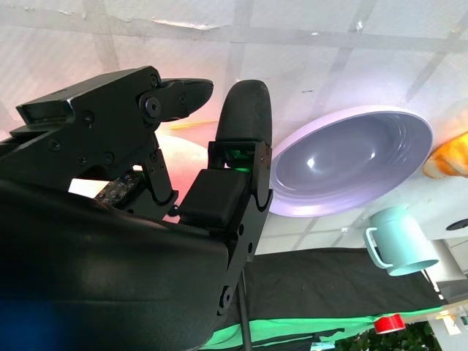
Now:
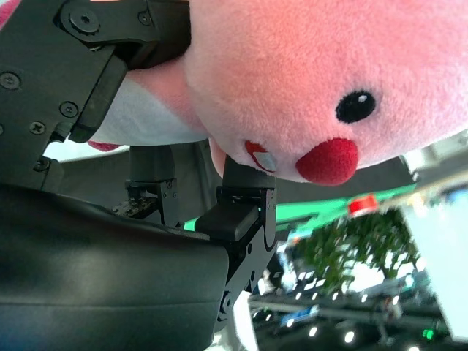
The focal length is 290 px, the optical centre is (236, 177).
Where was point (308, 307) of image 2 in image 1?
out of view
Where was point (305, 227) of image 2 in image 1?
[328, 339]
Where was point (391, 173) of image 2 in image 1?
[416, 293]
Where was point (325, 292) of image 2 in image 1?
out of view
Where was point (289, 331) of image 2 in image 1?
out of view
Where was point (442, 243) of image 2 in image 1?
out of view
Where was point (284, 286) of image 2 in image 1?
out of view
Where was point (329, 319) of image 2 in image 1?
out of view
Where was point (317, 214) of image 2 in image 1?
[342, 329]
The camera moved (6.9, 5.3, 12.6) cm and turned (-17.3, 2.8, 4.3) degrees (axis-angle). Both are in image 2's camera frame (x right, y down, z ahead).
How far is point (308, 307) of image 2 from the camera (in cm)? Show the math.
In image 1: out of view, so can't triangulate
Estimated depth ≈ 407.2 cm
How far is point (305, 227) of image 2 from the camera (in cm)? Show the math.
In image 1: (328, 339)
Lens distortion: small
Without the rotation = (328, 339) rotated by (17.3, -2.8, -4.3) degrees = (311, 231)
Disparity in x = 311 − 305 = 6 px, too small to triangulate
Estimated depth ≈ 135.2 cm
